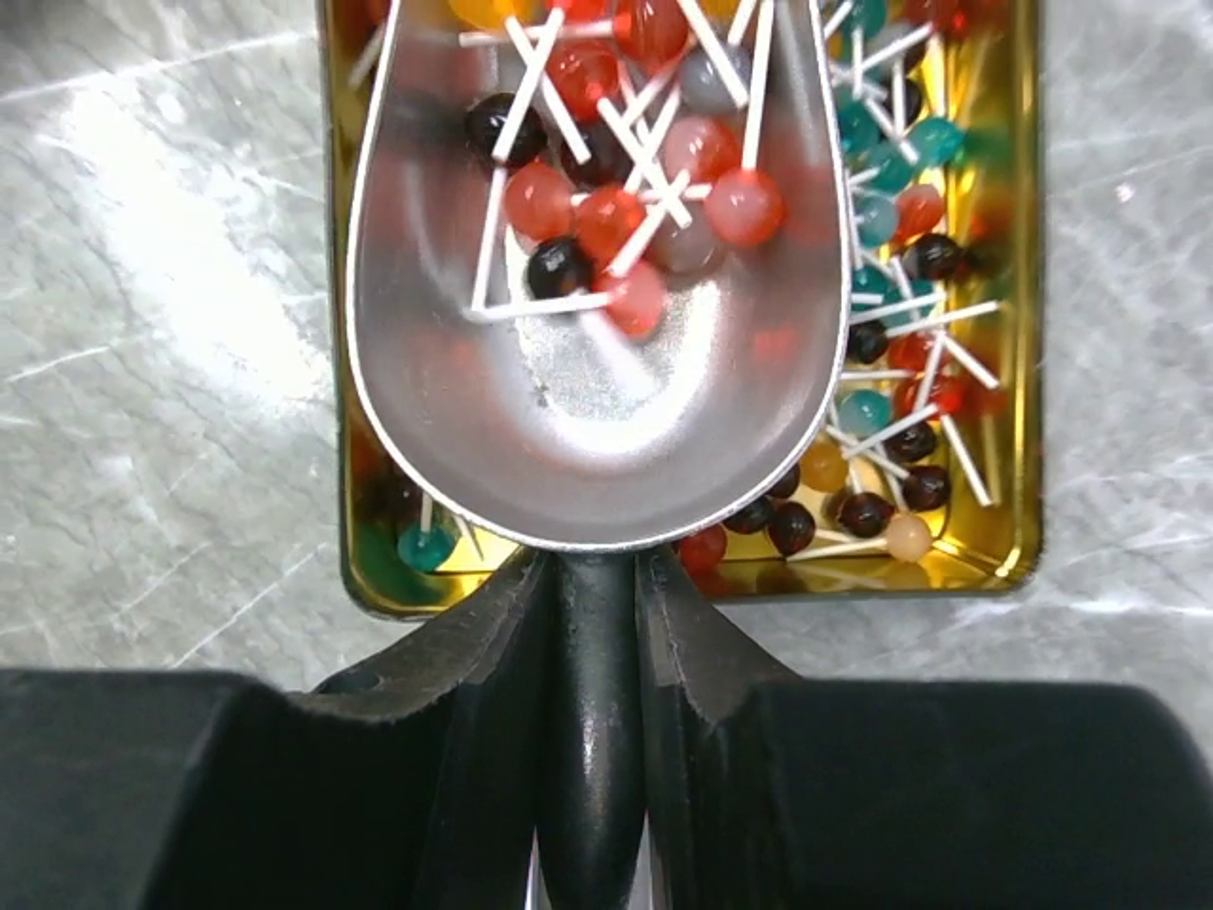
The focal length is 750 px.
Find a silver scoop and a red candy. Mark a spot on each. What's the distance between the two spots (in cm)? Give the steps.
Silver scoop: at (571, 436), depth ≈ 12.8 cm
Red candy: at (582, 67), depth ≈ 15.2 cm
Difference in the image plane ≈ 7.6 cm
Depth difference = 15.2 - 12.8 = 2.4 cm
Distance = sqrt(difference in the image plane^2 + depth difference^2) = sqrt(7.6^2 + 2.4^2) = 8.0 cm
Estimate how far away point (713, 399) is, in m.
0.13
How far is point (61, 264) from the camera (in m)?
0.22
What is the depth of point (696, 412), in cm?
12.7
